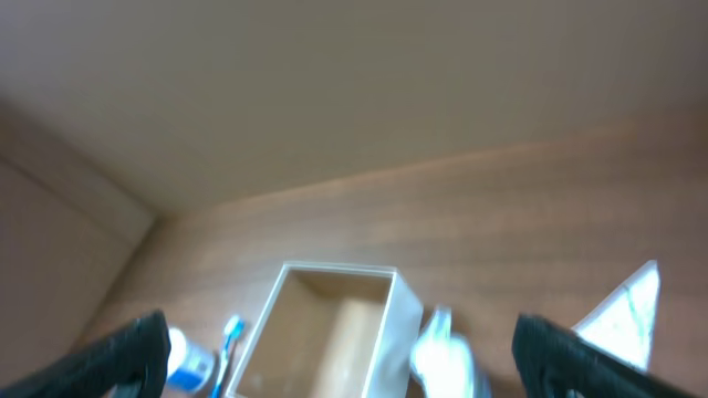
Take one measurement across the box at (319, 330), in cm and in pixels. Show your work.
Actual size ≈ 21.8 cm
Edges: (252, 330), (418, 330)
Apparent size = 418 - 252 = 166 px
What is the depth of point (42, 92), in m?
0.747
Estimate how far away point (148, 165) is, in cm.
87.9
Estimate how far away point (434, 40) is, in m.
0.503
